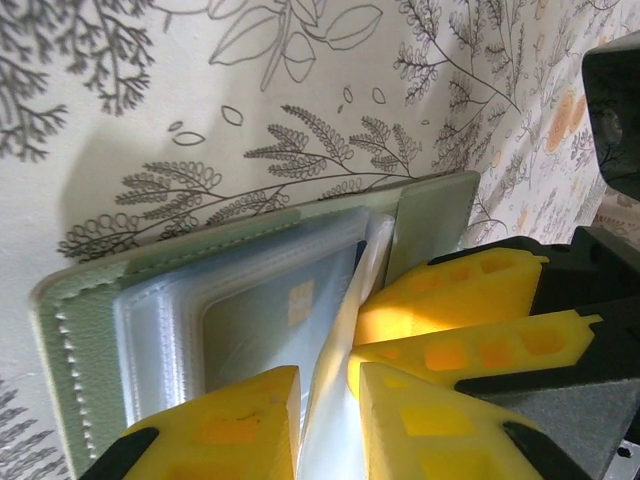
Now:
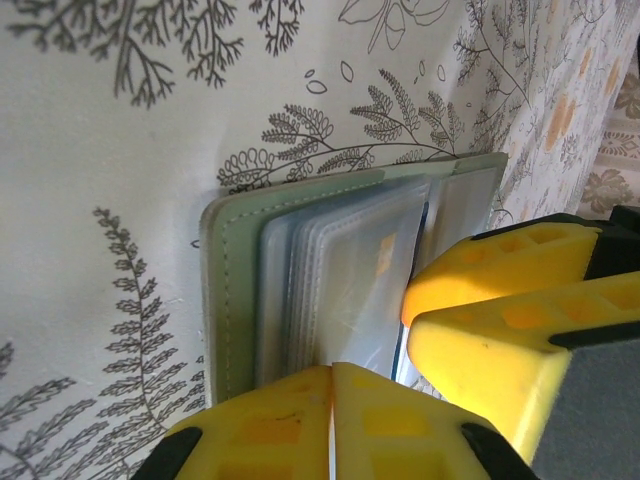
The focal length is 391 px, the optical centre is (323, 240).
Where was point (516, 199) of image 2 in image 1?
[509, 206]
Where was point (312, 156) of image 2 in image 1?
[195, 209]
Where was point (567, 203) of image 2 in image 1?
[585, 199]
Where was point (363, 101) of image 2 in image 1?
[262, 142]
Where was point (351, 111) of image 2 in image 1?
[246, 155]
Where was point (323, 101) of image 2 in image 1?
[201, 151]
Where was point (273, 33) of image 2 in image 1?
[111, 92]
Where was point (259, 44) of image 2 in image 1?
[92, 107]
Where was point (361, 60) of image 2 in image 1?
[252, 100]
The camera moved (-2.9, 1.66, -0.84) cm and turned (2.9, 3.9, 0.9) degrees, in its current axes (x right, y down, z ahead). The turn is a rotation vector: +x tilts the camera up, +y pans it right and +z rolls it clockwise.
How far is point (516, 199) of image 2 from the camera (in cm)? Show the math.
Same point in image 1: (509, 206)
Lens distortion: small
Without the rotation = (509, 206) rotated by (-2.9, -3.9, -0.9) degrees = (476, 224)
Shift in x = 476 - 516 = -40 px
Pixels from centre = 476 - 323 = 153 px
Depth = (focal length * move right - pixels from centre * move ahead) / shift = (391 * (-2.9) - 153 * (-0.84)) / (-40) = (-1133.9 - (-128.52)) / (-40) = -1005.38 / (-40) = 25.1 cm
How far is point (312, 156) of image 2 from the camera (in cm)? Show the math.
Same point in image 1: (195, 209)
Lens distortion: small
Without the rotation = (195, 209) rotated by (-2.9, -3.9, -0.9) degrees = (165, 231)
Shift in x = 165 - 312 = -147 px
Pixels from centre = 165 - 323 = -158 px
Depth = (focal length * move right - pixels from centre * move ahead) / shift = (391 * (-2.9) - (-158) * (-0.84)) / (-147) = (-1133.9 - 132.72) / (-147) = -1266.62 / (-147) = 8.6 cm
